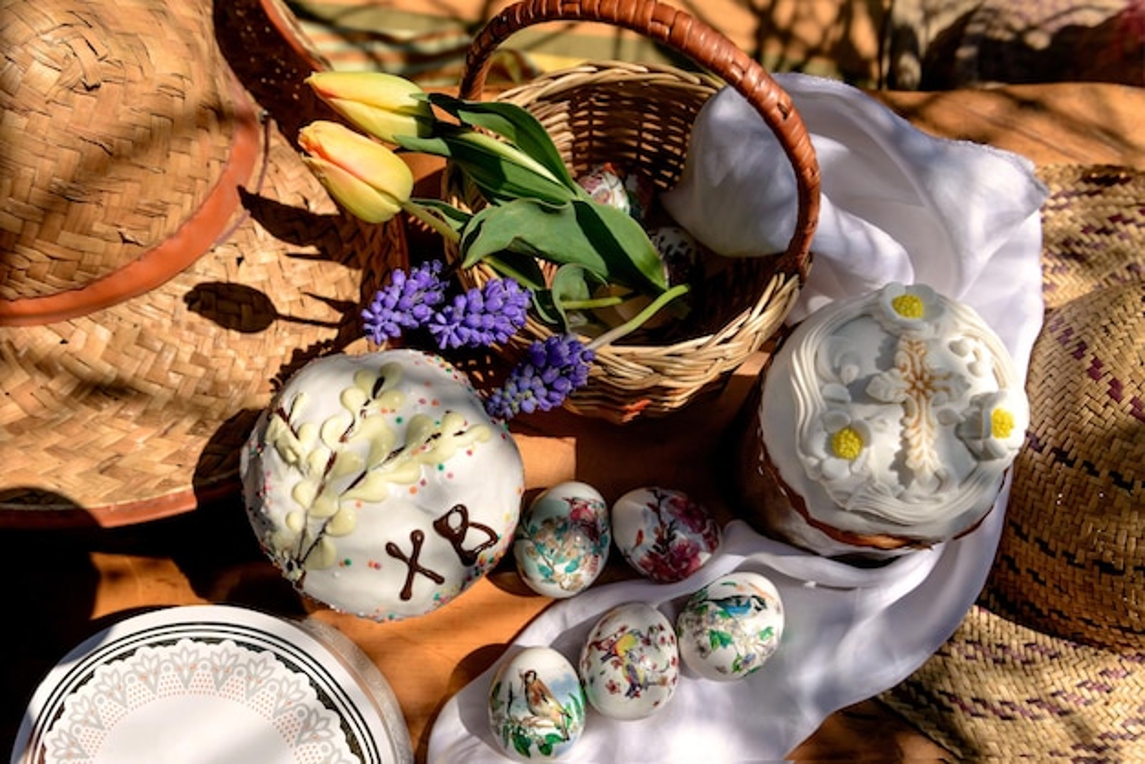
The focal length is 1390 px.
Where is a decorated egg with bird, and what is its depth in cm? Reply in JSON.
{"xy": [630, 662], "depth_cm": 69.9}
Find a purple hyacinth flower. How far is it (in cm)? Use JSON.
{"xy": [542, 377], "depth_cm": 63.1}
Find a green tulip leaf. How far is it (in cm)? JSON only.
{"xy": [567, 240], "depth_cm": 68.5}
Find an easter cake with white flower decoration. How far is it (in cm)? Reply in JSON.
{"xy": [882, 426], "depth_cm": 62.2}
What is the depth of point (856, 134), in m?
0.756
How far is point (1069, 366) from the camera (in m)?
0.728
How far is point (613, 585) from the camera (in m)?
0.753
